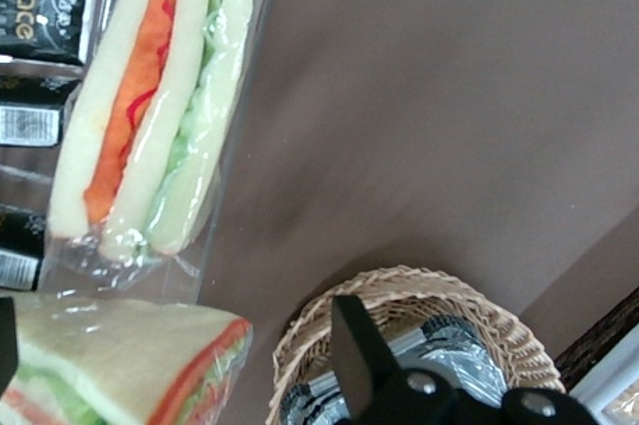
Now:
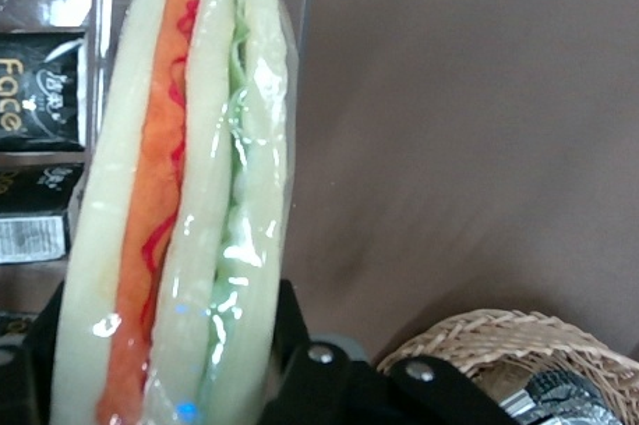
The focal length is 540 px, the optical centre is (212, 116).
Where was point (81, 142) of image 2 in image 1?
[81, 57]
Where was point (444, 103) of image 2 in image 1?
[387, 83]
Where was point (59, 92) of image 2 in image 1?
[68, 12]
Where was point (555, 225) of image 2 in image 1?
[468, 201]
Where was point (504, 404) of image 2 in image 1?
[402, 339]
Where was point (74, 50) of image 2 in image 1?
out of view
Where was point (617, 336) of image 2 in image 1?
[506, 303]
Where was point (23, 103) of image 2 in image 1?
[37, 17]
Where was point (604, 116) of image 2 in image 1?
[519, 112]
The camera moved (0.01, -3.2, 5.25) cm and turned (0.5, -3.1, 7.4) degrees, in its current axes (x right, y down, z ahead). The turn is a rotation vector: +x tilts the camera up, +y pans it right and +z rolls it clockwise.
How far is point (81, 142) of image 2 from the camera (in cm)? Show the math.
Match in image 1: (81, 57)
Lens distortion: small
With the camera's turn undone = (81, 57) rotated by (-0.5, 3.1, -7.4) degrees = (105, 78)
Shift in y = 78 − 142 = -64 px
Pixels from centre = 78 − 116 = -38 px
Depth = (focal length × move down − pixels from centre × move ahead) ÷ shift = (540 × (-3.2) − (-38) × 5.25) ÷ (-64) = (-1728 − (-199.5)) ÷ (-64) = -1528.5 ÷ (-64) = 23.9 cm
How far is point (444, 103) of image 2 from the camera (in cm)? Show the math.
Match in image 1: (387, 83)
Lens distortion: small
With the camera's turn undone = (387, 83) rotated by (-0.5, 3.1, -7.4) degrees = (414, 63)
Shift in y = 63 − 103 = -40 px
Pixels from centre = 63 − 116 = -53 px
Depth = (focal length × move down − pixels from centre × move ahead) ÷ shift = (540 × (-3.2) − (-53) × 5.25) ÷ (-40) = (-1728 − (-278.25)) ÷ (-40) = -1449.75 ÷ (-40) = 36.2 cm
